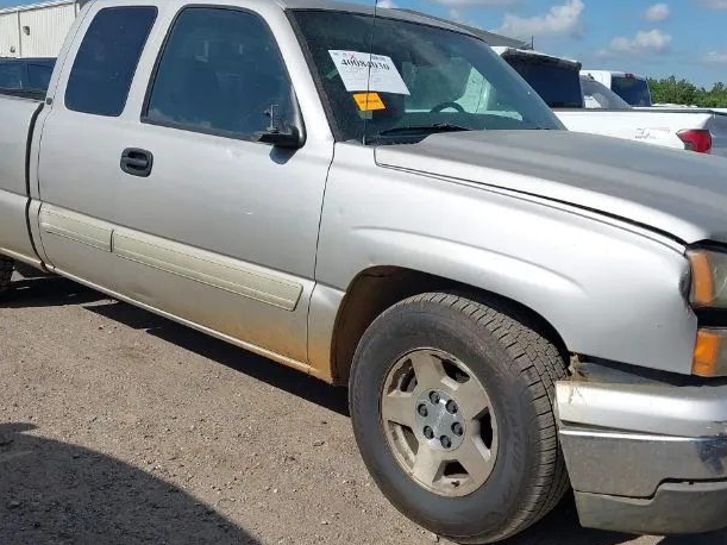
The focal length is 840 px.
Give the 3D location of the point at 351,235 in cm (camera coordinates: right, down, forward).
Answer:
(-4, -13, 303)

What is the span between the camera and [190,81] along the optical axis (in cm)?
381

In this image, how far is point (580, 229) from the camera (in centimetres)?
247

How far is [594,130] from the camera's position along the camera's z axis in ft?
27.7

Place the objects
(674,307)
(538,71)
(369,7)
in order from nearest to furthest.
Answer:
1. (674,307)
2. (369,7)
3. (538,71)

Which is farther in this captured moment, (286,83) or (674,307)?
(286,83)

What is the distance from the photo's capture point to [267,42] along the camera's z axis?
11.6ft

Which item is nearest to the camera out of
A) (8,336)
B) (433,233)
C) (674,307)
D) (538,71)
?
(674,307)

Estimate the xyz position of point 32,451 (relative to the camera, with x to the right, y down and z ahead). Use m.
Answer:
(-1.34, 0.73, 3.42)

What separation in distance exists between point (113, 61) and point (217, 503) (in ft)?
7.55

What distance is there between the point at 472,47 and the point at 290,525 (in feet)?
8.25

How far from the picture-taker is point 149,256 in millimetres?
3829

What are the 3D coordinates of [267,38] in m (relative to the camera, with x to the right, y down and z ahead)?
(-0.41, -0.99, 3.54)

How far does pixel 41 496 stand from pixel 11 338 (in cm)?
195

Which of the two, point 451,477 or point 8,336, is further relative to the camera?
point 8,336

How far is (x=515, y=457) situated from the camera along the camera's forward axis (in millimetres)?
2612

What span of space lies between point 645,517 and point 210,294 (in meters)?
1.96

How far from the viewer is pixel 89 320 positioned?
520cm

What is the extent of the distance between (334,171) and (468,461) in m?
1.14

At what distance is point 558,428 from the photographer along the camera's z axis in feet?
8.27

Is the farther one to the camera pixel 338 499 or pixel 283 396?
pixel 283 396

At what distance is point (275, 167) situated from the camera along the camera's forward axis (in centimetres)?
330

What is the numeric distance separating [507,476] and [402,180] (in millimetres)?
1046
